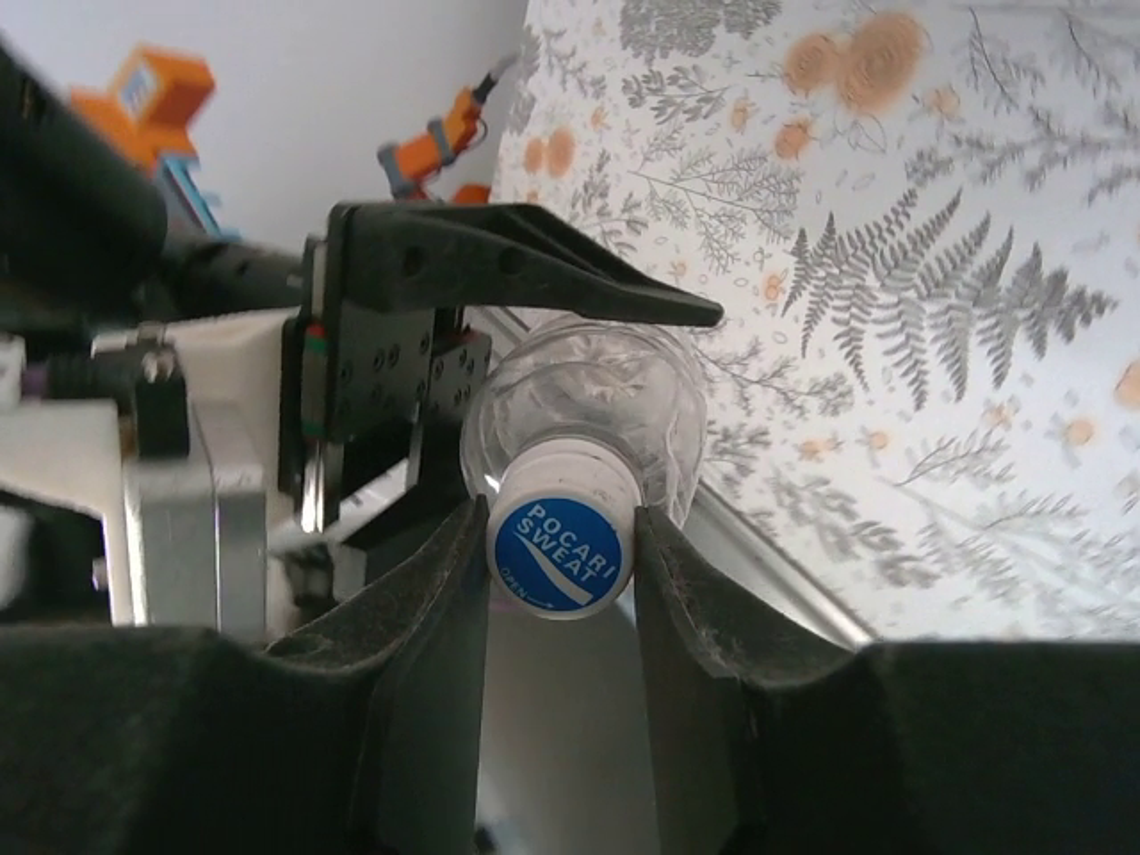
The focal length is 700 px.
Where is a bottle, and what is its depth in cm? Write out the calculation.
Position in the image: (627, 405)
Opposite edges: (461, 453), (696, 484)
Span in the image = √((696 − 461)² + (484 − 453)²) = 237 px
Actual span ≈ 6.5 cm
Distance = focal length × actual span ÷ span in the image = 700 × 6.5 ÷ 237 = 19.2 cm
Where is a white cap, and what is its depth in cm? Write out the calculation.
Position in the image: (560, 529)
Opposite edges: (491, 519), (632, 537)
Span in the image = √((632 − 491)² + (537 − 519)²) = 142 px
Actual span ≈ 2.7 cm
Distance = focal length × actual span ÷ span in the image = 700 × 2.7 ÷ 142 = 13.3 cm
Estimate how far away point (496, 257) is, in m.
0.184
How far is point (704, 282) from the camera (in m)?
0.450
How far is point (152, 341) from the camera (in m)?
0.133
